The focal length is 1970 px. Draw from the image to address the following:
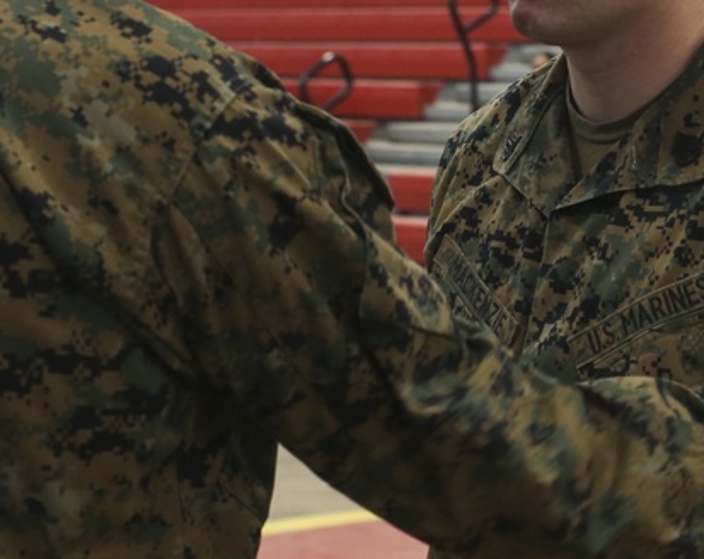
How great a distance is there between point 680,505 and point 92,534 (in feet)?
1.42

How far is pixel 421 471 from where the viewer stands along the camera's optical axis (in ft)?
4.50

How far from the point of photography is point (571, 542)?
1.41 meters

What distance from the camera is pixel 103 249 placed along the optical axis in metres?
1.28

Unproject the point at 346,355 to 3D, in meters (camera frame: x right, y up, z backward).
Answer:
(0.00, -0.05, -1.32)

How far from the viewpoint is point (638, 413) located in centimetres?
146

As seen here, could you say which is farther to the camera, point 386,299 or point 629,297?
point 629,297

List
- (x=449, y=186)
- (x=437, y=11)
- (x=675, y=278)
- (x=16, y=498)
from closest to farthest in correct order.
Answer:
1. (x=16, y=498)
2. (x=675, y=278)
3. (x=449, y=186)
4. (x=437, y=11)

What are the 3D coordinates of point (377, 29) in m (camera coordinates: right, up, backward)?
(0.18, 1.71, -13.45)

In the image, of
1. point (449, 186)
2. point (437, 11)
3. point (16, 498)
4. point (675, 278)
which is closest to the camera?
point (16, 498)

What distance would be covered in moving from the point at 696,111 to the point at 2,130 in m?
0.85

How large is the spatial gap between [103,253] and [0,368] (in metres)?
0.10

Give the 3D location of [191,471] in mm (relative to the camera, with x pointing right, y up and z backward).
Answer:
(-110, -132, -1365)

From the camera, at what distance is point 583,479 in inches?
55.3

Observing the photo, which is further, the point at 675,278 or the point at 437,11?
the point at 437,11

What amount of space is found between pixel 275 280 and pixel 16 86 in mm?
213

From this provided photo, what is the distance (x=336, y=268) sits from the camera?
4.31ft

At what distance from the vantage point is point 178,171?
4.23 feet

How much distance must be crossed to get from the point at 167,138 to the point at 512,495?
35 cm

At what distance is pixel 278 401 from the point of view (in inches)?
52.6

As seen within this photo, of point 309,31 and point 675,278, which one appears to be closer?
point 675,278

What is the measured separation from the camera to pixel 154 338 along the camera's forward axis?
1.31 metres

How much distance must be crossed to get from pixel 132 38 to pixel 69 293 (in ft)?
0.58
